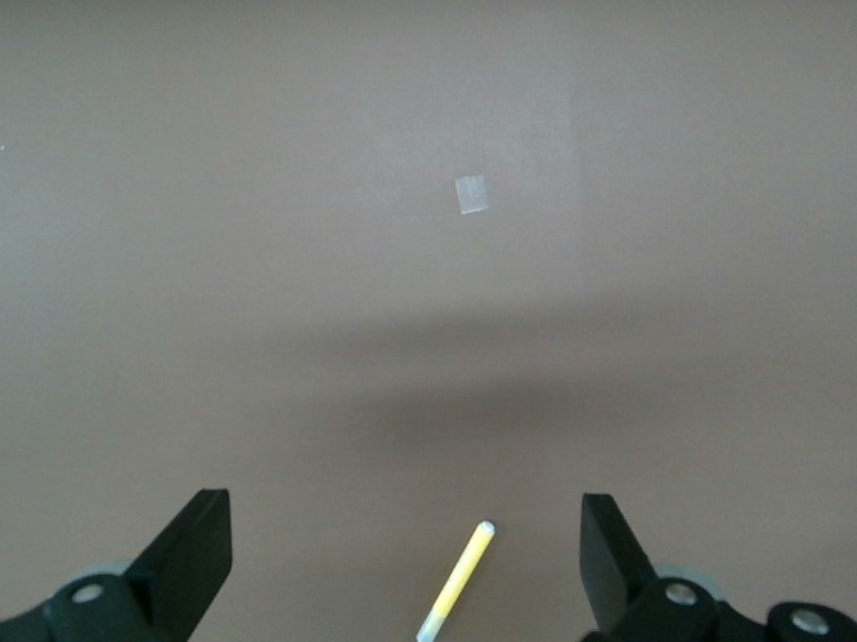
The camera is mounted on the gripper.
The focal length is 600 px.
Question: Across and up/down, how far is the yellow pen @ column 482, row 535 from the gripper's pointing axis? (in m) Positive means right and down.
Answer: (+0.043, +0.196)

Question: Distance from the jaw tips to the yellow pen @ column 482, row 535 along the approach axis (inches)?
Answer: 13.7

